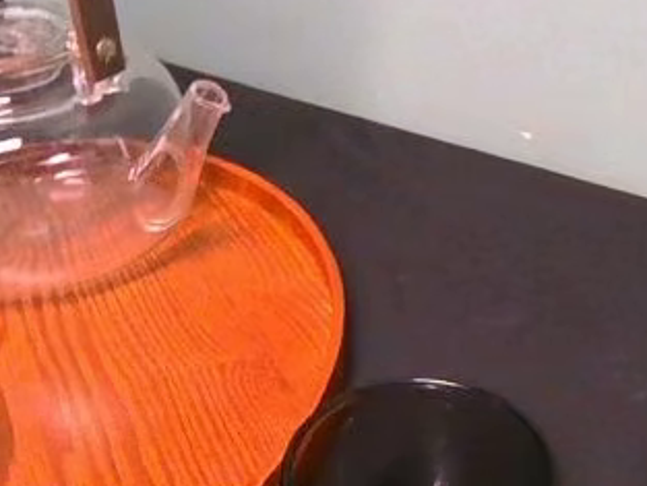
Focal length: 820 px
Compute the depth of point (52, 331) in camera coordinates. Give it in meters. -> 0.339 m
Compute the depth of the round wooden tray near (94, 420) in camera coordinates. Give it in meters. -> 0.292 m
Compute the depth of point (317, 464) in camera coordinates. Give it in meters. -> 0.212 m
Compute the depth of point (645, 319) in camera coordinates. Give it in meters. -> 0.323 m
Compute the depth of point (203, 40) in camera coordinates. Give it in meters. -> 0.601 m
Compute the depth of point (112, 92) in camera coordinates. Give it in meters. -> 0.341 m
